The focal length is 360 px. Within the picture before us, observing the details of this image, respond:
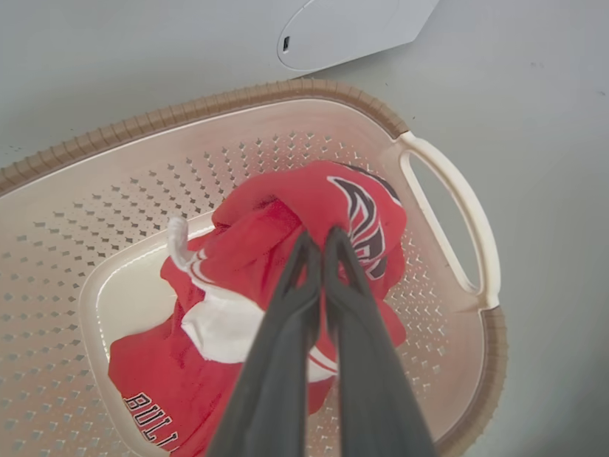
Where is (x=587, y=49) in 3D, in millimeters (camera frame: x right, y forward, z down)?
(369, 438, -235)

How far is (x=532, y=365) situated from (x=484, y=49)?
0.368 m

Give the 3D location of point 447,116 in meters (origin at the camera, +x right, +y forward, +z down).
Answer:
(0.163, 0.405, -0.128)

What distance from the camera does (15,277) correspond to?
0.793 ft

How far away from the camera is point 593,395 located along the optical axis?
1.202 ft

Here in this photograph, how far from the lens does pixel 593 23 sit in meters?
0.446

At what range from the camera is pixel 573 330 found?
14.76 inches

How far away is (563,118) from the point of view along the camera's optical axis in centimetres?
41.5

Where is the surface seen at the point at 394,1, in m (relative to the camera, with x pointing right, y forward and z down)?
(0.075, 0.295, -0.191)

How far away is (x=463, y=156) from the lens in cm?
39.8

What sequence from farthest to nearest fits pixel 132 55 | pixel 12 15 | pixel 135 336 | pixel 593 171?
1. pixel 593 171
2. pixel 135 336
3. pixel 132 55
4. pixel 12 15

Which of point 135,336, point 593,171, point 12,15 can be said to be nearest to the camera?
point 12,15

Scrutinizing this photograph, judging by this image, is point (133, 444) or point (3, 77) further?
point (133, 444)

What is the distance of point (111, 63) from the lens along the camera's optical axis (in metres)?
0.254

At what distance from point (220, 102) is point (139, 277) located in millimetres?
200

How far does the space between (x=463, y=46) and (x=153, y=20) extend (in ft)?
1.169

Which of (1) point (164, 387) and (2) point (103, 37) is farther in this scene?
(1) point (164, 387)

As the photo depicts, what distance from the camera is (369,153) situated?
11.04 inches

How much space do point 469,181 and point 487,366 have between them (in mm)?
234

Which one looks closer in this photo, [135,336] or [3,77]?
[3,77]

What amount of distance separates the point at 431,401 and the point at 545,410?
0.738 ft

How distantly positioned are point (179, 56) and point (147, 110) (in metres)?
0.072

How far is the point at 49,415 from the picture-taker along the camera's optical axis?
9.54 inches
